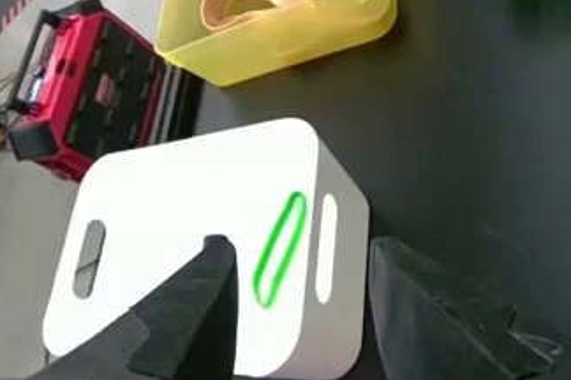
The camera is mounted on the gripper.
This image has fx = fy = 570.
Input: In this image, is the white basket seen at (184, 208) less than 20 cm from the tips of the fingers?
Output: no
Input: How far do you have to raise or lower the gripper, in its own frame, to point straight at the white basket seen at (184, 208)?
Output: 12.6 cm down
